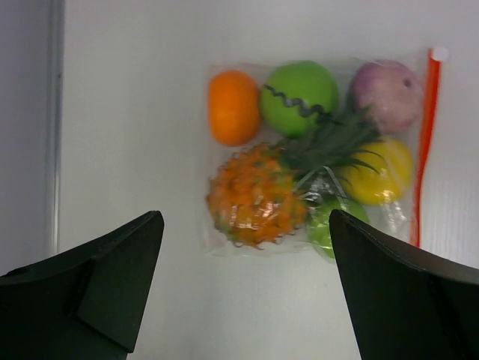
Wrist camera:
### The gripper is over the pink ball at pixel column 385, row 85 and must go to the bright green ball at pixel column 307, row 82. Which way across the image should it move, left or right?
Left

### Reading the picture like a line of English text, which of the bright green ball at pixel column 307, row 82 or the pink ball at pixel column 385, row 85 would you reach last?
The pink ball

